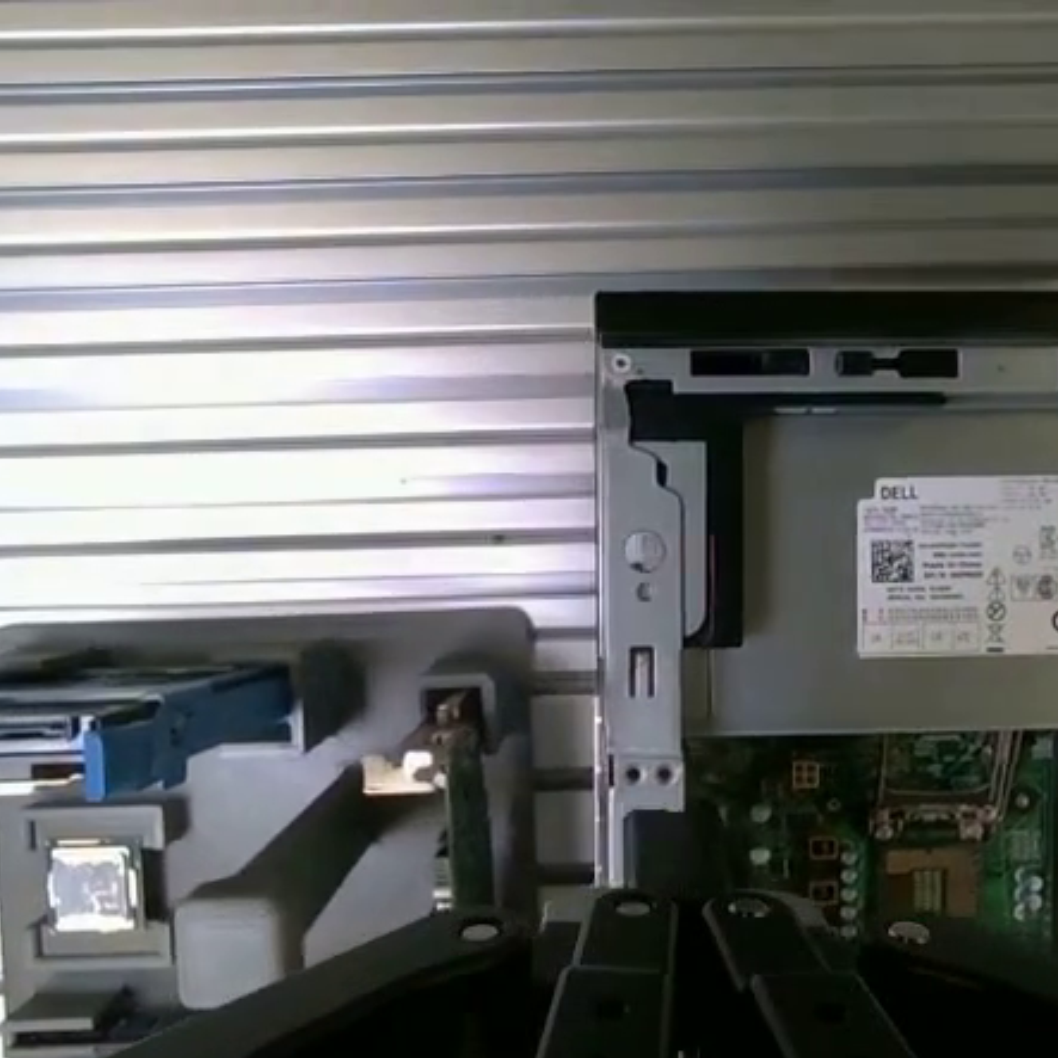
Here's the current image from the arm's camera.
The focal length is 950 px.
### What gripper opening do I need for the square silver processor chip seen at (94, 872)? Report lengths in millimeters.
approximately 35 millimeters

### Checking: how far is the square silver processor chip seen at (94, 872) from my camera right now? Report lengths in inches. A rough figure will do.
approximately 14 inches

